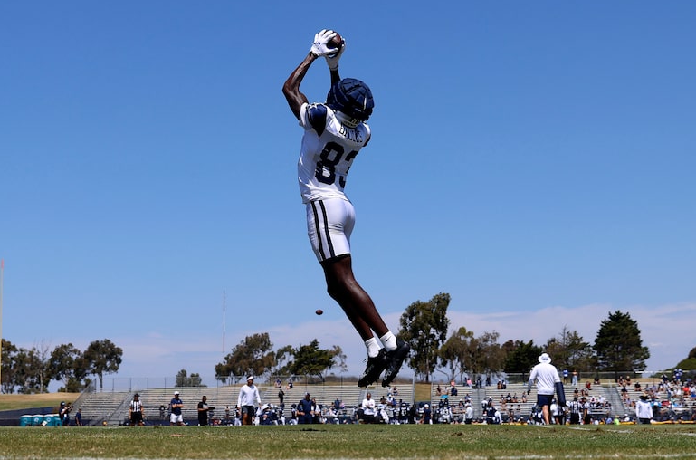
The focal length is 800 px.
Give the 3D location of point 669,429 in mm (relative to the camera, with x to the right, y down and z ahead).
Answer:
(4948, 3072, 12328)

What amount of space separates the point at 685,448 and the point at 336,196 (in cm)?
418

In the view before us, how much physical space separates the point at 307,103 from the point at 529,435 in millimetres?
4379

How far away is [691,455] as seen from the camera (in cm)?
533

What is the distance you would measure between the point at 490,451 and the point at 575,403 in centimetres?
3507

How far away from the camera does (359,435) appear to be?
863 cm

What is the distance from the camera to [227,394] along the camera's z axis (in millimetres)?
55827

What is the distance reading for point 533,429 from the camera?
10.7 metres

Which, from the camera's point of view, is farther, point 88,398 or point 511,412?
point 88,398

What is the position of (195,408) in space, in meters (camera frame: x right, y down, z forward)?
(-10.66, 12.45, 56.18)

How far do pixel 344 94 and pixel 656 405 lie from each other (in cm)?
3941

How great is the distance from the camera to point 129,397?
58.8m

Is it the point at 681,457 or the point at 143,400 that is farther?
the point at 143,400

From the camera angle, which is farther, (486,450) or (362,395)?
(362,395)

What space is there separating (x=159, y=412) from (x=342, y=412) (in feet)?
54.8

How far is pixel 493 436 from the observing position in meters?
8.52

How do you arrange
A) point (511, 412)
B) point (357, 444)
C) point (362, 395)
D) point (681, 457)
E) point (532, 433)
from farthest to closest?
point (362, 395), point (511, 412), point (532, 433), point (357, 444), point (681, 457)

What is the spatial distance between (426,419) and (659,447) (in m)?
34.4

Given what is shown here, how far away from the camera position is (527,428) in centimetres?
1109

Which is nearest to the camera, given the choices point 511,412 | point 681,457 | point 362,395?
point 681,457

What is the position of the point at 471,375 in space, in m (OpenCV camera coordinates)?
(8.00, 9.44, 52.15)

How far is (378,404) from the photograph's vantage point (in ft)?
140

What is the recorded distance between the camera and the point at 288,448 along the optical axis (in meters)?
5.94
